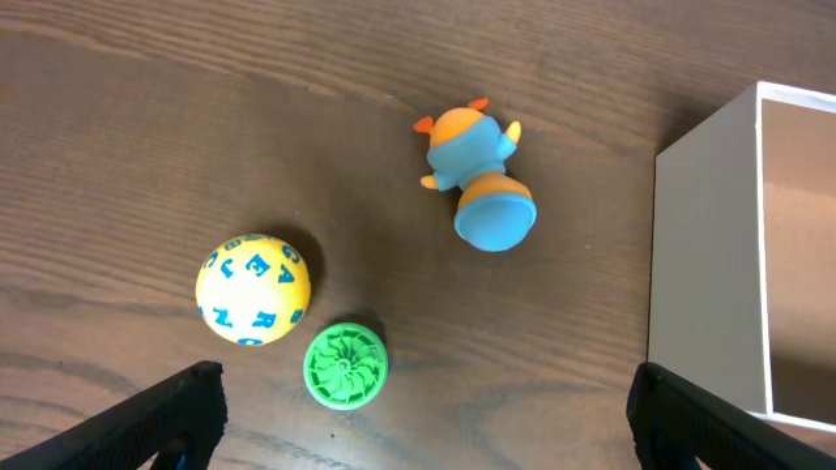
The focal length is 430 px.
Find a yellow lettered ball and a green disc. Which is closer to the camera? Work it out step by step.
Yellow lettered ball: pixel (254, 282), depth ≈ 23.3 cm
Green disc: pixel (346, 360), depth ≈ 25.8 cm
Depths: 23.3 < 25.8
Closer to the camera: yellow lettered ball
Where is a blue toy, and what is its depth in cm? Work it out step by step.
Location: (472, 149)
Endpoints: (462, 108), (489, 251)
Size in pixels = √((489 - 462)² + (251 - 108)²) = 146 px
True size ≈ 9.8 cm
Depth = focal length · true size / size in pixels = 430 · 9.8 / 146 = 28.9 cm
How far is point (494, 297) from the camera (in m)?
0.302
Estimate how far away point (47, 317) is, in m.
0.278
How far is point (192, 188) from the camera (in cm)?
30.8
